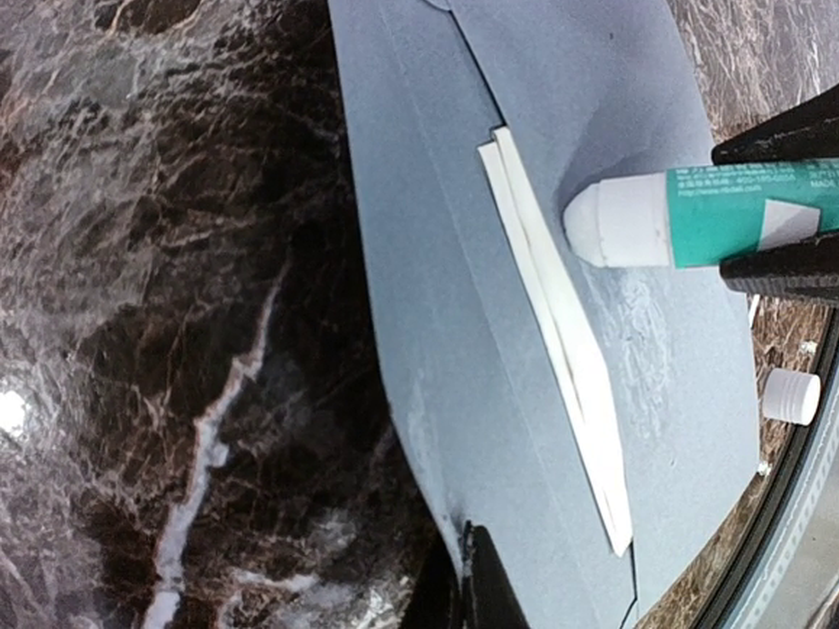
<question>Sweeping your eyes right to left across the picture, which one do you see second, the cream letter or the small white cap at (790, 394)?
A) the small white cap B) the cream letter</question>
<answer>B)</answer>
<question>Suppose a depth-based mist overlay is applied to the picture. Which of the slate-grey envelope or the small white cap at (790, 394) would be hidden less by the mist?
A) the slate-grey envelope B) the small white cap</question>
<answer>A)</answer>
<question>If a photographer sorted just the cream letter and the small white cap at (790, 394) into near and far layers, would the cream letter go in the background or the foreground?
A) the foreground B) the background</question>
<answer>A)</answer>
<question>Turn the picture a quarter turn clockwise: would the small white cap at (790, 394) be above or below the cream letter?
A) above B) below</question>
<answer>B)</answer>
